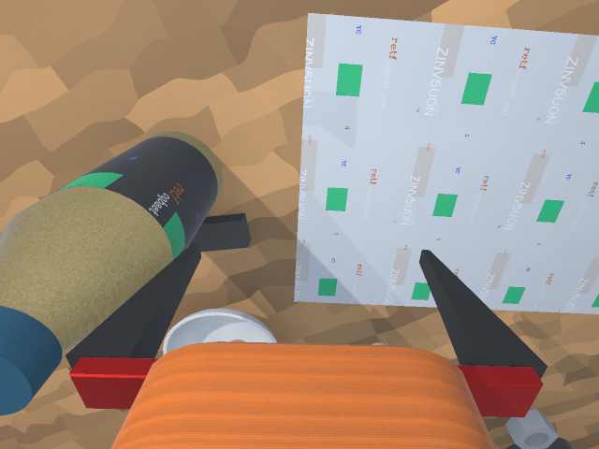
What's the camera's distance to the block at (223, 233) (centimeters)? 24.6 centimeters
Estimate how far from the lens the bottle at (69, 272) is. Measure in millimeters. 113 millimeters
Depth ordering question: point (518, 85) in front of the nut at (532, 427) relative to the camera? Yes
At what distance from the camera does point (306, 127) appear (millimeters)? 220 millimeters
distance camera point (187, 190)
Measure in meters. 0.178 meters
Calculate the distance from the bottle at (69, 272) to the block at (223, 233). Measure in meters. 0.135 meters
